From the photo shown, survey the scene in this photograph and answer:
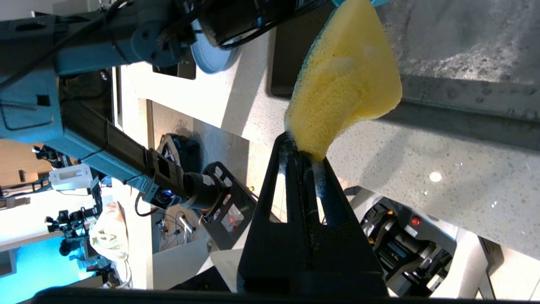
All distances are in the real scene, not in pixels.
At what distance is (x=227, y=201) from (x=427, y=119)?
474 millimetres

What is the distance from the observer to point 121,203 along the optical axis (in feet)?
5.197

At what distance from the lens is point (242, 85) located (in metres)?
0.581

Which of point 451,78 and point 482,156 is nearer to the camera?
point 482,156

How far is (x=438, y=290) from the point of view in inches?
35.35

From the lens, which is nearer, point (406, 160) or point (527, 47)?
point (406, 160)

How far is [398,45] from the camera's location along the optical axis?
0.526m

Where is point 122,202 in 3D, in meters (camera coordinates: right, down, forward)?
(-0.851, 0.286, 1.553)

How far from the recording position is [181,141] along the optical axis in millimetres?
2544

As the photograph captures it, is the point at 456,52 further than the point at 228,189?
No

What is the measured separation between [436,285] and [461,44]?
876mm

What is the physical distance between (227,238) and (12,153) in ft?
10.403

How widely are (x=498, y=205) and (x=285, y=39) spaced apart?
416 millimetres

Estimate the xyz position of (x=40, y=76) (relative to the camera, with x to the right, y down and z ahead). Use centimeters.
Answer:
(-26.2, -8.7, 30.6)

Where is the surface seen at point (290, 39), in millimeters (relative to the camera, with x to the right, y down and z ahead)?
(38, -219, 524)

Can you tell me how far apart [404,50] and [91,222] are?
89.15 inches

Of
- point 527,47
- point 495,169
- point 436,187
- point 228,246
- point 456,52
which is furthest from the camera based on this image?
point 228,246

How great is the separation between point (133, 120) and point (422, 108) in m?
1.132

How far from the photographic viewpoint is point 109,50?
31.8cm

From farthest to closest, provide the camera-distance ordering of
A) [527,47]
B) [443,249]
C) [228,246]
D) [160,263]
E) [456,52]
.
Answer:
[160,263], [443,249], [228,246], [456,52], [527,47]

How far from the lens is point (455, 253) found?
2.815ft

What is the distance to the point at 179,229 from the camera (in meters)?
3.292

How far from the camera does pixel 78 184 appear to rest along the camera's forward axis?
2.053 meters
